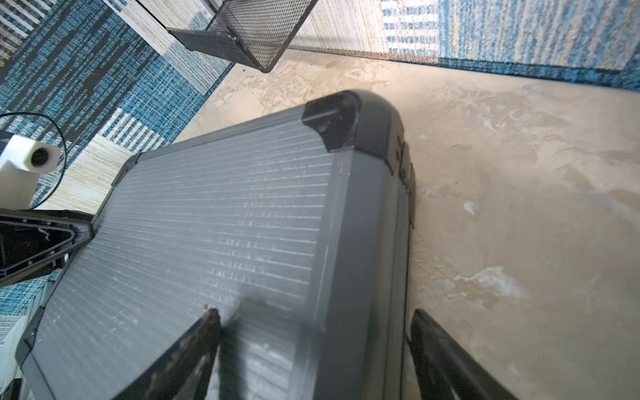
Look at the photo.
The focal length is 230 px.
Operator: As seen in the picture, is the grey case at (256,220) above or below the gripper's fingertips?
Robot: In the picture, the grey case at (256,220) is above the gripper's fingertips.
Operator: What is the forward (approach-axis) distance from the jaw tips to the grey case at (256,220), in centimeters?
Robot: Still 4.3 centimeters.
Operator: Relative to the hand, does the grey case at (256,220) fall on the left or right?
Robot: I'm going with left.
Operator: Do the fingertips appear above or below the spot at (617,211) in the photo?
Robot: In the photo, the fingertips are below the spot at (617,211).
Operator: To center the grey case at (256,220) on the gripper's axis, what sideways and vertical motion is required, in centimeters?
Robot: The gripper should go 3.4 centimeters left and 2.2 centimeters up.
